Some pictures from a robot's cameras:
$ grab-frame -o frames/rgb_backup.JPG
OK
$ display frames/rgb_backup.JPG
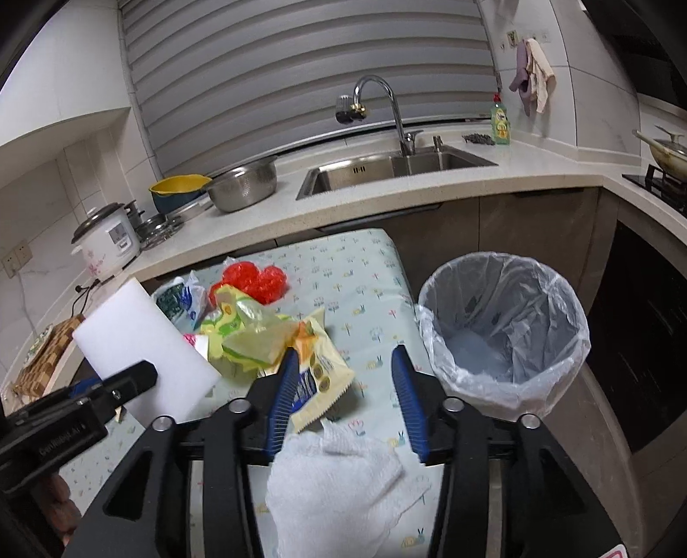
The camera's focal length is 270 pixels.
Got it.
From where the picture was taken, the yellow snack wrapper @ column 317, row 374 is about 25 centimetres away.
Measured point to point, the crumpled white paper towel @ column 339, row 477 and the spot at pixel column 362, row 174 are 100 centimetres apart.
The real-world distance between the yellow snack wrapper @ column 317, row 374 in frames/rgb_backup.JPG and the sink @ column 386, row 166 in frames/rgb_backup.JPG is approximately 92 centimetres.
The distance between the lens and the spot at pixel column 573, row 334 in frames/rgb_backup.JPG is 26 centimetres.
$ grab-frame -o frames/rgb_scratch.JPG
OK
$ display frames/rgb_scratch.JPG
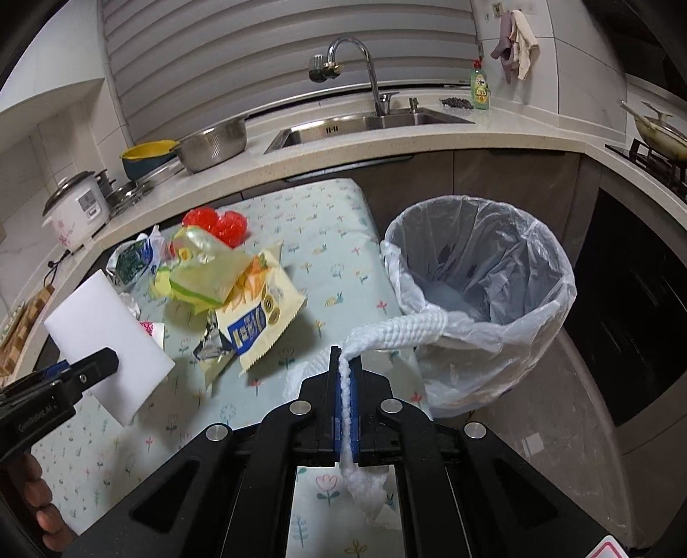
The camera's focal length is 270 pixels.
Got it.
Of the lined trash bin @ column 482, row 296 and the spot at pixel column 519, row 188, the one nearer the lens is the lined trash bin @ column 482, row 296.
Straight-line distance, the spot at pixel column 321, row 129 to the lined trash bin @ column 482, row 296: 83 centimetres.
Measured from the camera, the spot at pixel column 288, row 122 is 93 centimetres away.
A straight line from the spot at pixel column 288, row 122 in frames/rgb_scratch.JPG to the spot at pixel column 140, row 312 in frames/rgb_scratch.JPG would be 91 centimetres long.
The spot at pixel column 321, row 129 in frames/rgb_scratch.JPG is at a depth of 91 centimetres.
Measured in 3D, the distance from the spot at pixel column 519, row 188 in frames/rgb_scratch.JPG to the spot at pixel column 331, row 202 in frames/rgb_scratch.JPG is 56 centimetres.
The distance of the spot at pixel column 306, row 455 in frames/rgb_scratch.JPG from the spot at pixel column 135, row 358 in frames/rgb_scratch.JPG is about 16 centimetres.
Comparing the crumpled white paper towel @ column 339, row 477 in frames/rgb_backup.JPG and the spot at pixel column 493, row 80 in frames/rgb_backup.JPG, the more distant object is the spot at pixel column 493, row 80 in frames/rgb_backup.JPG.
